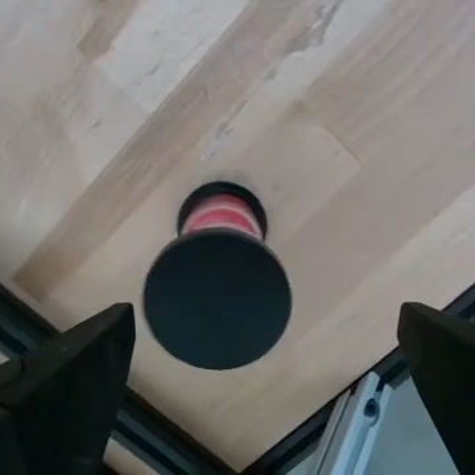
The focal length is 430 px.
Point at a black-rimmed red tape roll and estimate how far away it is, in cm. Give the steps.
Pixel: (217, 296)
Edge pixels: (144, 301), (277, 257)
Size in the image = sqrt((277 - 144)^2 + (301 - 257)^2) = 140 px
Physical size ≈ 4.2 cm
Distance from the camera = focal length * physical size / size in the image = 430 * 4.2 / 140 = 12.9 cm
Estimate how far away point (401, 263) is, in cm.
22.7
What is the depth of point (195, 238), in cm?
12.5
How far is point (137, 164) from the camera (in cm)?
21.7
